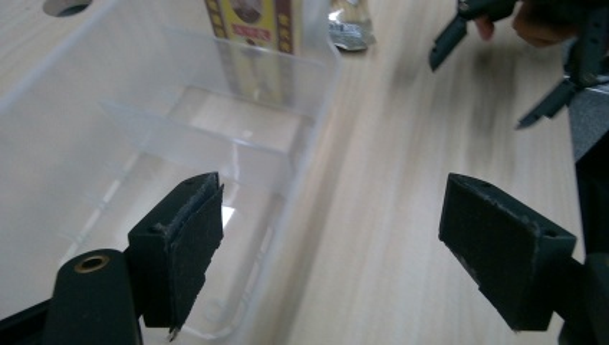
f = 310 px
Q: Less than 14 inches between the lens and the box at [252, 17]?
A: Yes.
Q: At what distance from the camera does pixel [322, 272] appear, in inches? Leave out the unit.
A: 8.1
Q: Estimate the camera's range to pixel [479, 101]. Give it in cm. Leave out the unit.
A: 28.4
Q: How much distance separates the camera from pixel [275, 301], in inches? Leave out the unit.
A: 7.7
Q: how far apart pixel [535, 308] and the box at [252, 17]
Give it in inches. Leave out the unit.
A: 7.9
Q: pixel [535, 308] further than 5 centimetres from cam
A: Yes.
